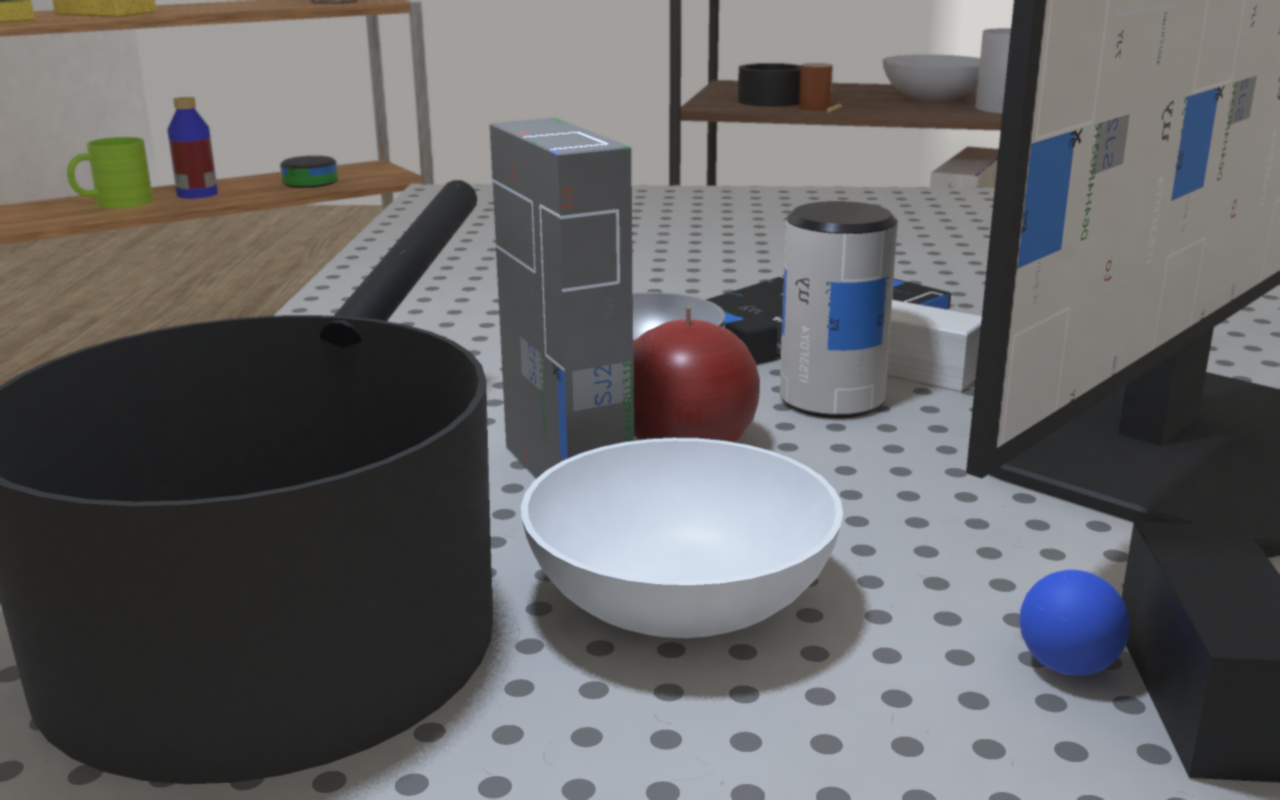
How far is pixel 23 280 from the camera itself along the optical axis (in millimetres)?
4298

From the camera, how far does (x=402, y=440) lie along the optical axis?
23.62 inches

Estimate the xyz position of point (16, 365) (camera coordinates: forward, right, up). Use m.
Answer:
(3.520, -1.756, 0.097)

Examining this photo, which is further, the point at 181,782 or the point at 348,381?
the point at 348,381

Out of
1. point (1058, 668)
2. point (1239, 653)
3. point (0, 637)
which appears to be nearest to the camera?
point (1239, 653)

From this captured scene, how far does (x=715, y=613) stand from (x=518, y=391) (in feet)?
0.763

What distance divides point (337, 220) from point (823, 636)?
4.773m

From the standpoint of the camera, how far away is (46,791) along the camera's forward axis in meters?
0.453

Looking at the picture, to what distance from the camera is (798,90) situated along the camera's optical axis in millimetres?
1749

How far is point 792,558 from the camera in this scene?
57.5 centimetres

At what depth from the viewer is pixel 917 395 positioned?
0.802 metres

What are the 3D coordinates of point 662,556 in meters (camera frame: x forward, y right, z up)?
(0.601, 0.011, -0.075)

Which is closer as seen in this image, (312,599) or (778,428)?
(312,599)

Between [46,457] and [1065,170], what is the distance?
44.2 cm

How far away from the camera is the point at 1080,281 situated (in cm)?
53.5

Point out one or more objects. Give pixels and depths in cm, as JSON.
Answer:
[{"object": "block", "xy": [933, 346], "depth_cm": 80.6}, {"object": "ball", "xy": [1074, 622], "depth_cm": 49.3}]

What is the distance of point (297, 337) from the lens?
1.953 ft

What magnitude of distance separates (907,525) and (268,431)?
32.3 centimetres
